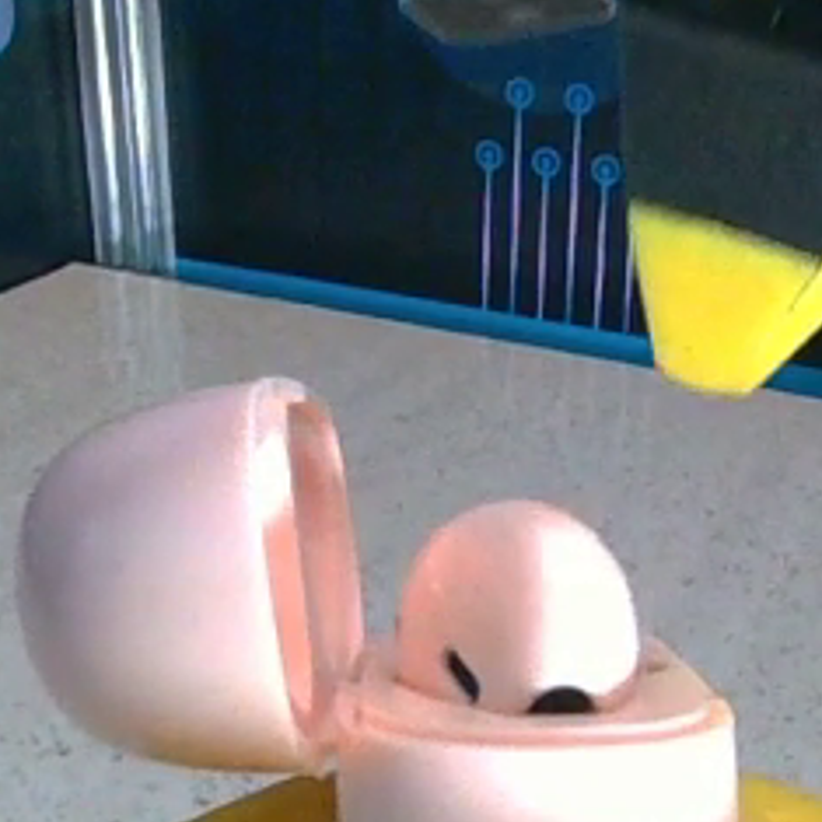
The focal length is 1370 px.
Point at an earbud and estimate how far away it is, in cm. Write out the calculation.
Pixel: (519, 620)
Edge pixels: (400, 606), (631, 606)
Size in the image = 631 - 400 = 231 px
True size ~ 1.2 cm
Depth = focal length * true size / size in the image = 1370 * 1.2 / 231 = 7.1 cm
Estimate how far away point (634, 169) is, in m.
0.241
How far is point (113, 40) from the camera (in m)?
0.856
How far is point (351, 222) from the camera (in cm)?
86.3
